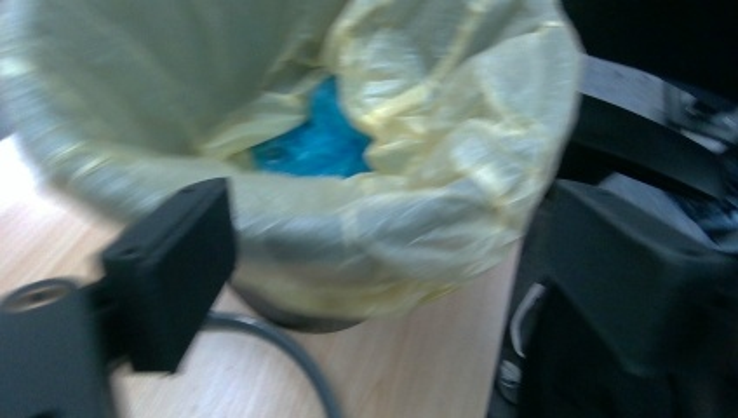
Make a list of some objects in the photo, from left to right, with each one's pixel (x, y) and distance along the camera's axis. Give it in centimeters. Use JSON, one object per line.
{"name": "blue plastic wrapper", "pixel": [326, 143], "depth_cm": 30.9}
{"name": "trash bin with liner", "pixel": [543, 75], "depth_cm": 17.3}

